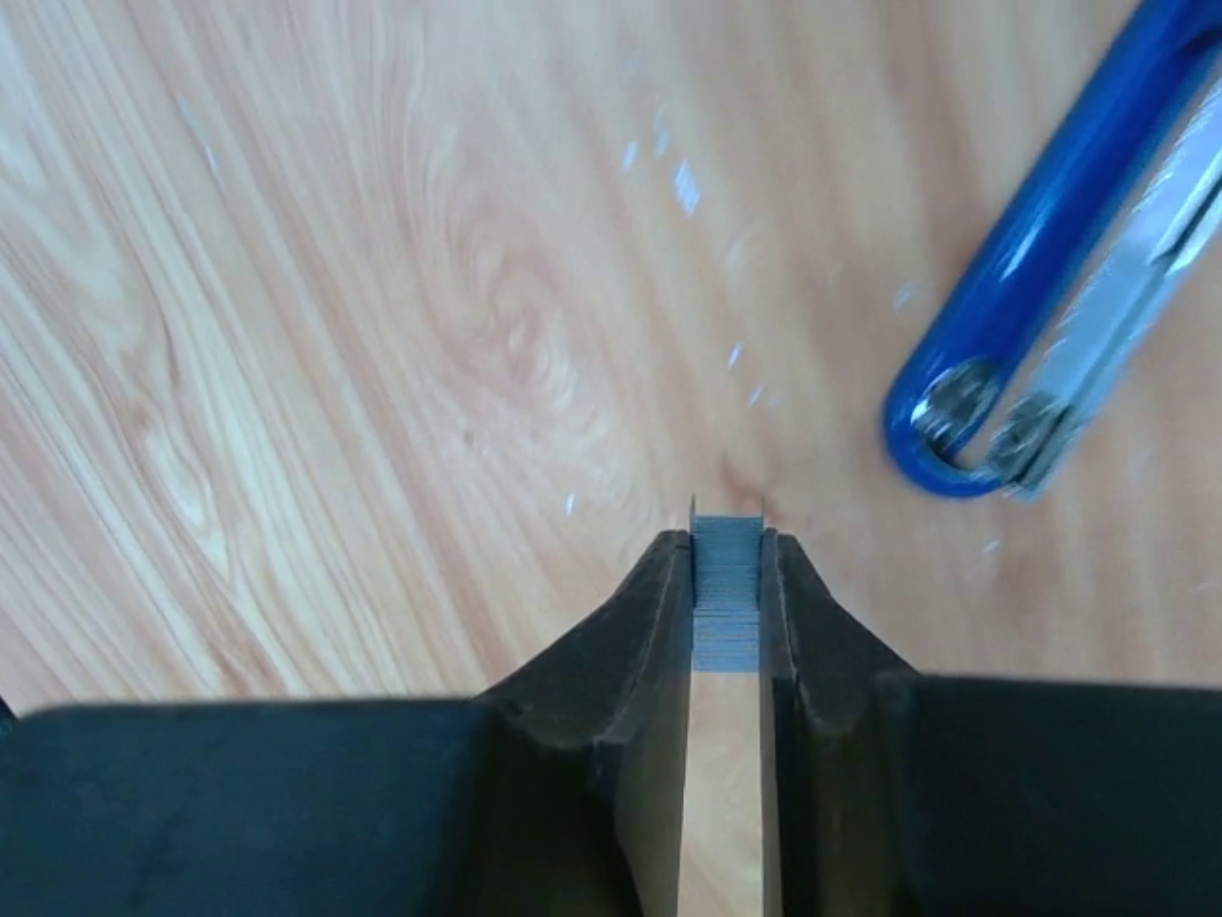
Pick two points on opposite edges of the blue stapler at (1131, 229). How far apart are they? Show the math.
Real span ≈ 3.9 cm
Edges: (1037, 164), (1187, 269)
Apparent span = √((1187 - 1037)² + (269 - 164)²) = 183 px
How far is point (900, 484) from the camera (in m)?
0.202
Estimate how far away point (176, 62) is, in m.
0.165
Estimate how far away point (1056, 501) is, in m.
0.205
